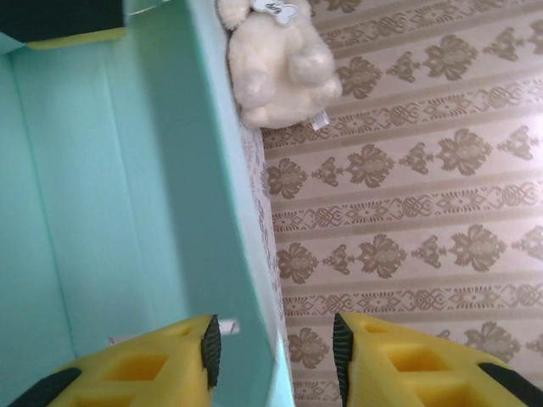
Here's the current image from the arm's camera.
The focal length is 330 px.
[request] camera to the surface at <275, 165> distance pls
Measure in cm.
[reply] About 56.0 centimeters
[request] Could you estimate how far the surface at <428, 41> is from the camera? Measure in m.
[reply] About 0.496 meters
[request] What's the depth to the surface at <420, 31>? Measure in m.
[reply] About 0.498 meters
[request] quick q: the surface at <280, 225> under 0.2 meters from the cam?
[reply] No
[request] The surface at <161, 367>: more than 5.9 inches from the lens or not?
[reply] No
